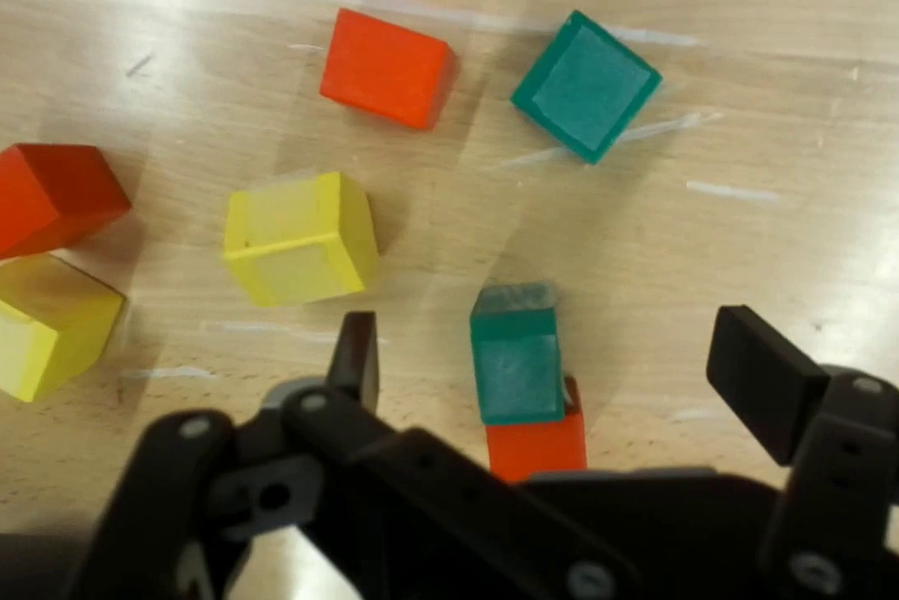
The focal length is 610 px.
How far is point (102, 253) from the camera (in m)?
0.263
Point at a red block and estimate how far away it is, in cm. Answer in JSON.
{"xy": [537, 445], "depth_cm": 20.7}
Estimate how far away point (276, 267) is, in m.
0.204
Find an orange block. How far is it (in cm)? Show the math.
Position in the image: (386, 69)
Endpoints: (327, 51), (448, 92)
Size in the image = √((448 − 327)² + (92 − 51)²) = 128 px
Physical size ≈ 4.3 cm
Distance from the camera = focal length × physical size ÷ size in the image = 610 × 4.3 ÷ 128 = 20.5 cm
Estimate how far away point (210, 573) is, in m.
0.074
